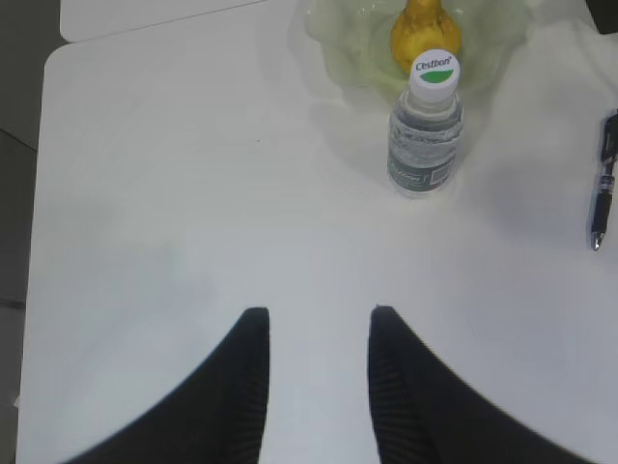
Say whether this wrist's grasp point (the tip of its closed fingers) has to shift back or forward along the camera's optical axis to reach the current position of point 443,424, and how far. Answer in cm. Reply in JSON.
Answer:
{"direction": "back", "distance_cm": 5.0}

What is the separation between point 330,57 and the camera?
497 millimetres

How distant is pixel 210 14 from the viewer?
0.59 m

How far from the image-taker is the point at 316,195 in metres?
0.49

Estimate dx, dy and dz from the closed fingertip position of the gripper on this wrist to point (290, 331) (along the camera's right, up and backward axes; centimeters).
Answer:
(-2.0, -7.6, -32.8)

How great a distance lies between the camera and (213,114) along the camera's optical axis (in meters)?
0.54

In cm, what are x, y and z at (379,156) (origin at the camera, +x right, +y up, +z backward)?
(7.3, 6.3, -49.1)

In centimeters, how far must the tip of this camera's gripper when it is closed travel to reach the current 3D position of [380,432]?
2.6

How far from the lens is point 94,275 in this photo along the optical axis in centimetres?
50.0

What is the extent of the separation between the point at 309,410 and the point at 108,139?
1.225 ft

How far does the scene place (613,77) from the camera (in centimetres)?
47.9

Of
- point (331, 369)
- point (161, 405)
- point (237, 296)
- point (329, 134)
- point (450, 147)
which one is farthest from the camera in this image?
point (329, 134)

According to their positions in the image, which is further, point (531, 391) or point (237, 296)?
point (237, 296)

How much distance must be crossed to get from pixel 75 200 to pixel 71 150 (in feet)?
0.22

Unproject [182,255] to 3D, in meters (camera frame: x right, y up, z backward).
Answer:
(-0.130, -0.040, -0.491)

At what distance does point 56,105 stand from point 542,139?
1.808 ft

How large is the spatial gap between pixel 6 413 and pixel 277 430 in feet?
1.38

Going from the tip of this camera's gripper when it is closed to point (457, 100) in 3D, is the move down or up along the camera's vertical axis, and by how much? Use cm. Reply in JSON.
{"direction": "up", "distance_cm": 11.6}

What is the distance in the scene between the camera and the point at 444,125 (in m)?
0.35

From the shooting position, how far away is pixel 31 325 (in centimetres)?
49.4

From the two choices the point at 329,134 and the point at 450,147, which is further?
the point at 329,134

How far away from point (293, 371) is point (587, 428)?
0.806 feet

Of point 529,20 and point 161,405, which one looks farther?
point 529,20

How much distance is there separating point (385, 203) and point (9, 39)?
1.06 m

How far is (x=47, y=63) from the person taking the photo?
1.998 ft

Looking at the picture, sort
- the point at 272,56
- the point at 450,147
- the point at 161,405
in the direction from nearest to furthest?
the point at 161,405 → the point at 450,147 → the point at 272,56

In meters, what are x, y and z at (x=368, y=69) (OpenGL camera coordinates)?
(0.066, 0.163, -0.525)
